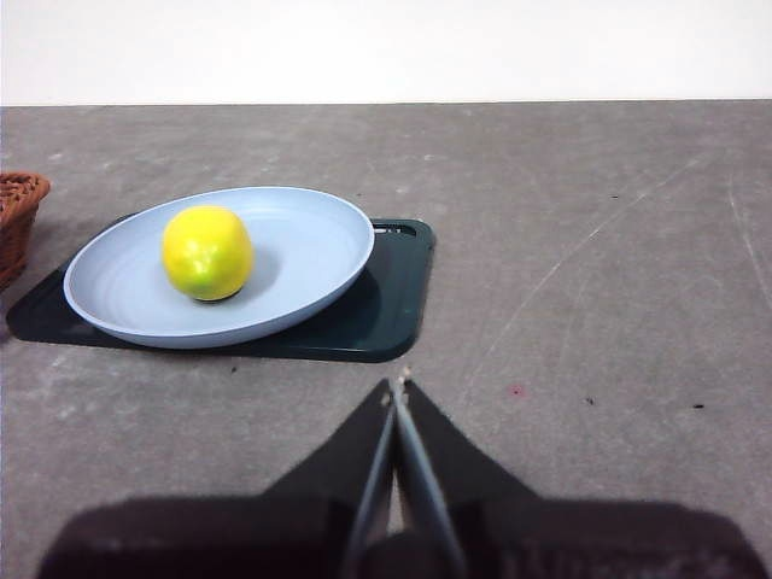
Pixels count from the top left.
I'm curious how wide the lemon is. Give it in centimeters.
5.4 centimetres
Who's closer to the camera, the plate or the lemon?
the lemon
